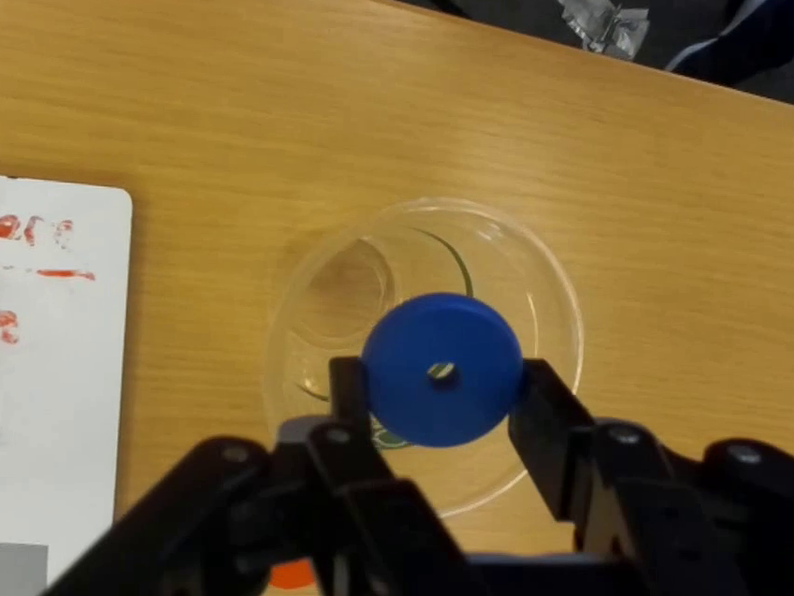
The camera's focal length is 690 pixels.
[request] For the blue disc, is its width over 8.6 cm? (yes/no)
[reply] no
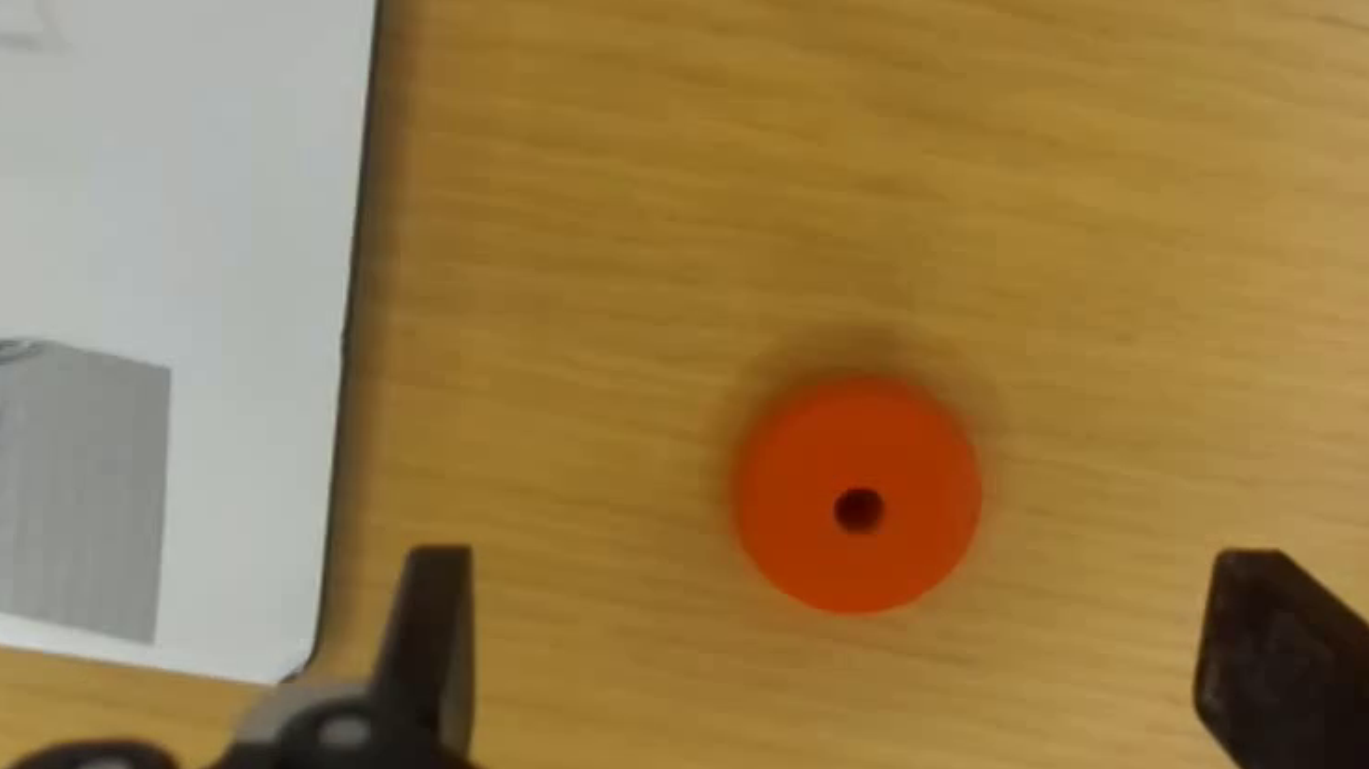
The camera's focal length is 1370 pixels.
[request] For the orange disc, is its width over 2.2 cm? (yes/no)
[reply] yes
